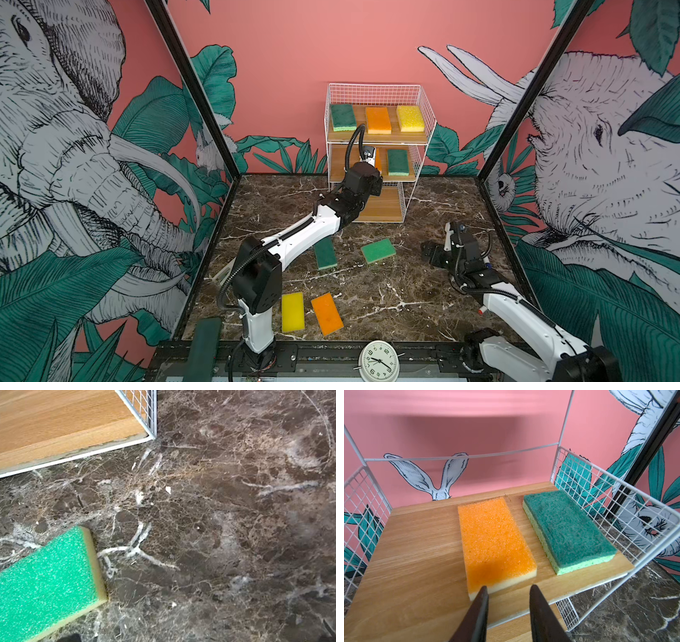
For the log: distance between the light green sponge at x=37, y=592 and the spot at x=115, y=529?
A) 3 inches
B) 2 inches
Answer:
A) 3 inches
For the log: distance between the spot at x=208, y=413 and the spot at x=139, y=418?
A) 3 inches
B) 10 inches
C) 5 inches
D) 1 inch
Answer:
A) 3 inches
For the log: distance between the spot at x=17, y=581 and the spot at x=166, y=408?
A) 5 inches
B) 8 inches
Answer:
B) 8 inches
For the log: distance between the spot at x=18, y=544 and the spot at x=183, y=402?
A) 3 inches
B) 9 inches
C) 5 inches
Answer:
B) 9 inches
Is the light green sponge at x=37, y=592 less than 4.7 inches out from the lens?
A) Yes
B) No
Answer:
B) No
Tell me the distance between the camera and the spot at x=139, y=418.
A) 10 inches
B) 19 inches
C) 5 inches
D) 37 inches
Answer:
A) 10 inches
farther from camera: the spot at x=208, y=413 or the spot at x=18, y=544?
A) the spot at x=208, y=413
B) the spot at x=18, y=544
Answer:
B) the spot at x=18, y=544
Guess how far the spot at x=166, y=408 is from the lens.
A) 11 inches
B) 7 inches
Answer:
A) 11 inches
